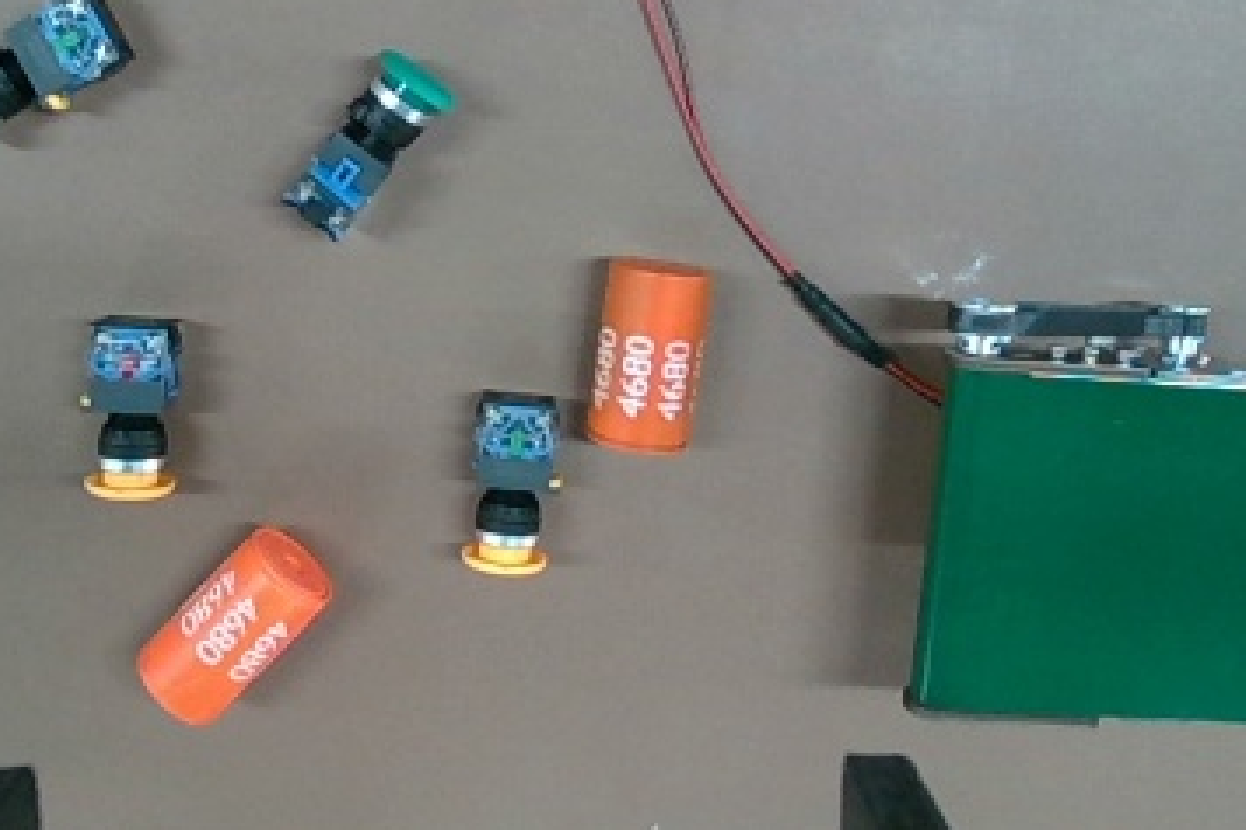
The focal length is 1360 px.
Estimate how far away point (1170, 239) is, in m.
0.620
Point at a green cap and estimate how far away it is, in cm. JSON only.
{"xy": [421, 89], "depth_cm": 56.5}
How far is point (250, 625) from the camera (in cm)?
59.2
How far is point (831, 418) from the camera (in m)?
0.630
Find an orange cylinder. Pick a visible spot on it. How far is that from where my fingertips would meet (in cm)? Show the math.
Where the fingertips would meet: pixel (450, 791), depth ≈ 16.4 cm
Orange cylinder: pixel (264, 593), depth ≈ 59.0 cm
Forward = object depth - fingertip depth = 59.0 - 16.4 = 42.6 cm
Right of the fingertips ≈ -10.8 cm
Down from the fingertips ≈ 7.5 cm
Distance = √(forward² + right² + down²) = √(42.6² + (-10.8)² + 7.5²) = 44.6 cm
